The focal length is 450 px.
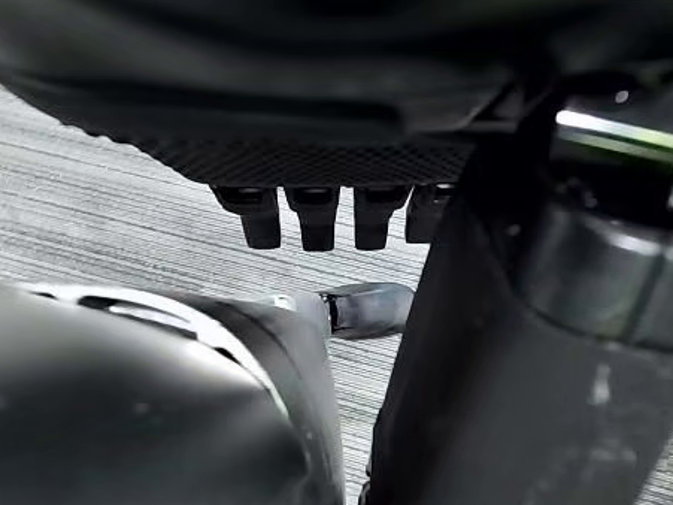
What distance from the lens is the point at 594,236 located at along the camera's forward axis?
0.128 ft

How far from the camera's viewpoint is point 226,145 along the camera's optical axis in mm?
81

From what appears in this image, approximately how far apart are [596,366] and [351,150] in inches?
1.95

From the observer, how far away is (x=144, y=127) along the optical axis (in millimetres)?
69

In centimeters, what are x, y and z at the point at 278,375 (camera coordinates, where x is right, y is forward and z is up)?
(-1.4, 10.4, -2.9)

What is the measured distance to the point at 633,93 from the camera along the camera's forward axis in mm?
48

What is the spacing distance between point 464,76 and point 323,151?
0.107 feet

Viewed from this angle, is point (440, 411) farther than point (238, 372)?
No

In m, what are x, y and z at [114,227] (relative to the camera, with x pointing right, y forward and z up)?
(-0.295, 0.616, 0.032)

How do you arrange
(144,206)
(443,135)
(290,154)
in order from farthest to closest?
(144,206) > (290,154) > (443,135)

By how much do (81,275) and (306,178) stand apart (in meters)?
0.62

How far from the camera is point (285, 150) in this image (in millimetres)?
81

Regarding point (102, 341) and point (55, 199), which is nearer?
point (102, 341)

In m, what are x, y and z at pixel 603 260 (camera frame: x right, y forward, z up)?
(0.023, 0.039, -0.001)

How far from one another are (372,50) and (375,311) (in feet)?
1.65

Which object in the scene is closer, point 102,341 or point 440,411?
point 440,411

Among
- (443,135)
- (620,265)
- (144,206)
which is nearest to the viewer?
(620,265)

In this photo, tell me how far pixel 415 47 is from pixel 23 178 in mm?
743

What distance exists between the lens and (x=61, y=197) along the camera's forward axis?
24.89 inches

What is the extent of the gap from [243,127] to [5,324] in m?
0.04

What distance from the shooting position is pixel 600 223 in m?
0.04

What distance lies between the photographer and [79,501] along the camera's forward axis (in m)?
0.05

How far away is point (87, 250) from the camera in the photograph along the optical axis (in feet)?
2.02
